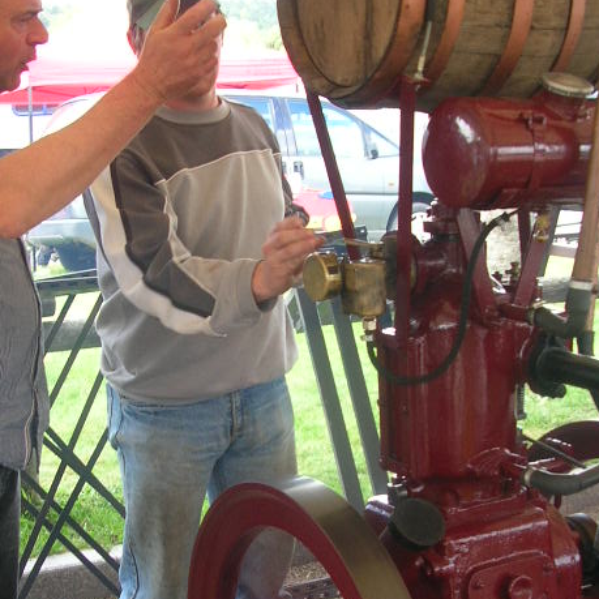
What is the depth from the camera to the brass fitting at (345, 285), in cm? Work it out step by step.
Edges: (301, 283), (387, 283)
Physical size across the view ≈ 13.2 cm
Size in pixels = 387 − 301 = 86 px
Focal length ≈ 1350 px
Distance = focal length × physical size ÷ size in pixels = 1350 × 13.2 ÷ 86 = 207.2 cm
